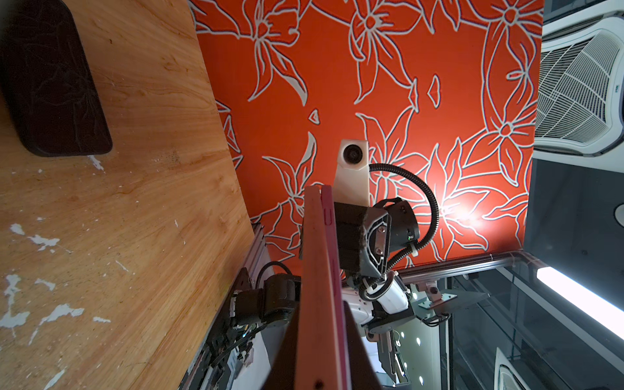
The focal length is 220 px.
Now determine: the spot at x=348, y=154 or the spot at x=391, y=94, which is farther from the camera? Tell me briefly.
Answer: the spot at x=391, y=94
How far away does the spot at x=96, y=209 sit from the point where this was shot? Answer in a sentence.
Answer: It's about 24.0 centimetres away.
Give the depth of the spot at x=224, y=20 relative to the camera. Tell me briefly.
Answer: Estimated at 59.4 centimetres.
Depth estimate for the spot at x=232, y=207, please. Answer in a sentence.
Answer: The spot at x=232, y=207 sits about 56.9 centimetres away.
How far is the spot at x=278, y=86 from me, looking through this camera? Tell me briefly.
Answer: 64.2 centimetres, roughly.
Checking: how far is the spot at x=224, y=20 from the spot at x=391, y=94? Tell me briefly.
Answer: Looks like 50.8 centimetres.
